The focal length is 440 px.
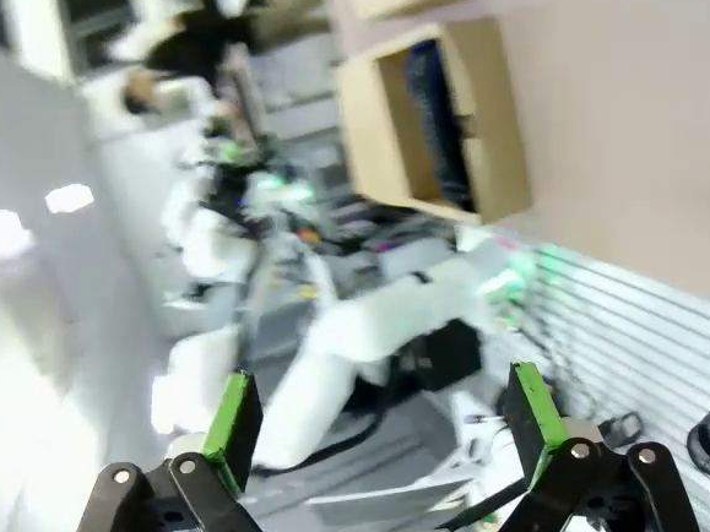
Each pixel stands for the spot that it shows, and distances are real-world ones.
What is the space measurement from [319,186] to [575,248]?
1870 mm

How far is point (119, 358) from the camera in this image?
10.799 feet

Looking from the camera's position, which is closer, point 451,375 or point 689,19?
point 689,19

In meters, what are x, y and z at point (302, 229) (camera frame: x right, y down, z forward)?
(-0.289, -0.198, 2.444)

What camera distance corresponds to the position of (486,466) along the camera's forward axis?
1004 mm

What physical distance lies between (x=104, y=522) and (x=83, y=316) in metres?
3.472

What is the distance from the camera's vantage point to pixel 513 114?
49.6 cm

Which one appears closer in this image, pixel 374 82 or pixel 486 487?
pixel 374 82

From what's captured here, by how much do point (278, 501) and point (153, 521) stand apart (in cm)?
376.7

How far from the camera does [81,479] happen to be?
1952 millimetres

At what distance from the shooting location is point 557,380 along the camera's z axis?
82.9 centimetres

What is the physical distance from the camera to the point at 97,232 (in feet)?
12.676

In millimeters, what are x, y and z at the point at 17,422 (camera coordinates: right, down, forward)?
(-1634, 755, 1635)

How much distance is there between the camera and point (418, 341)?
2236mm

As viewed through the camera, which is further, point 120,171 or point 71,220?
point 120,171

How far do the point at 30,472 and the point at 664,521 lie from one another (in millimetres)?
2358

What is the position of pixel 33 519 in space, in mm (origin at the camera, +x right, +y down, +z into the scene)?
(-1432, 1127, 1385)

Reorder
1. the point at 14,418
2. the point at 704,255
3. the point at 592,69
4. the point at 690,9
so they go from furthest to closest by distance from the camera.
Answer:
the point at 14,418, the point at 592,69, the point at 704,255, the point at 690,9

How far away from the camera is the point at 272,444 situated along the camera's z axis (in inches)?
29.83

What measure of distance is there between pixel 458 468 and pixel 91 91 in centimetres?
508.7

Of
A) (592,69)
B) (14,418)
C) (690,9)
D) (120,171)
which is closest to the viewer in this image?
(690,9)

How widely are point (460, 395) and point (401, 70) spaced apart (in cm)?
77.9

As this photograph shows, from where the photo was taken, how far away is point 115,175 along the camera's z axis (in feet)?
14.664
